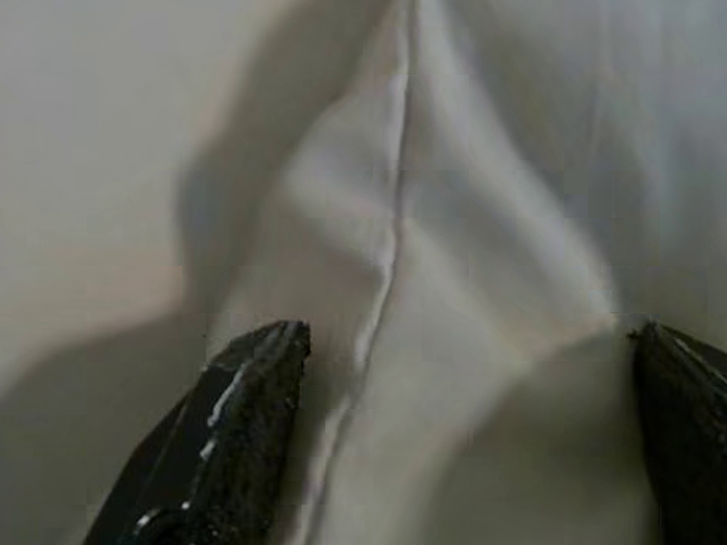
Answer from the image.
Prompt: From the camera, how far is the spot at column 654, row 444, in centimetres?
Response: 9.5 cm from the camera.

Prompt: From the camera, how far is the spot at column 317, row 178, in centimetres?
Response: 11.5 cm, roughly.

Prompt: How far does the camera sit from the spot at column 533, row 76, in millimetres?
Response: Estimated at 107 mm.

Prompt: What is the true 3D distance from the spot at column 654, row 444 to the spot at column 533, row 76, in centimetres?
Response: Roughly 6.5 cm.

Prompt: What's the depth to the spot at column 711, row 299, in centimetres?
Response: Looks like 10.3 cm.

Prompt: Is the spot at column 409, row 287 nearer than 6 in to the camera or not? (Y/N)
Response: Y

